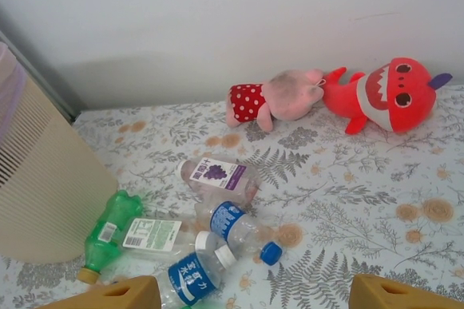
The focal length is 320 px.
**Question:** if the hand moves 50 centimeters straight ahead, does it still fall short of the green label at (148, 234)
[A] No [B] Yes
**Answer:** [A] No

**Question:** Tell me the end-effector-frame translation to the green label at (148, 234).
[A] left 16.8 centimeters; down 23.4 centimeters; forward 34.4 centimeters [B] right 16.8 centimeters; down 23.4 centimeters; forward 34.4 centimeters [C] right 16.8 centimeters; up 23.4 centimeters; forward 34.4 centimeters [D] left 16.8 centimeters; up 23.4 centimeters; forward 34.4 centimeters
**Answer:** [A] left 16.8 centimeters; down 23.4 centimeters; forward 34.4 centimeters

